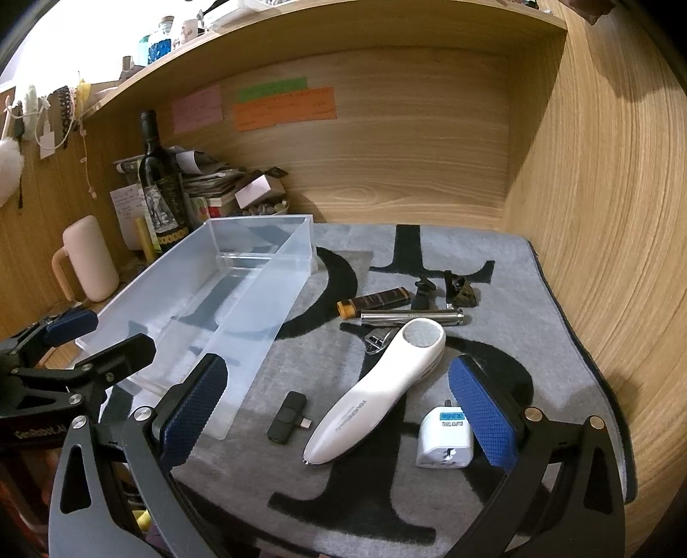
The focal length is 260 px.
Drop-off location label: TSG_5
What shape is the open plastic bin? It is a rectangular box with an open top.
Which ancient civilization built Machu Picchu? The Inca
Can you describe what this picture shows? A black gripper reaches over a desk covered by a grey cloth with black lettering, where a clear plastic bin and several small items sit in front of wooden panels.
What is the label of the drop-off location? TSG_5
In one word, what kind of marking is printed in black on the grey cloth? Letters
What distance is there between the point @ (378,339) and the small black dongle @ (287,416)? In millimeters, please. Approximately 108 mm.
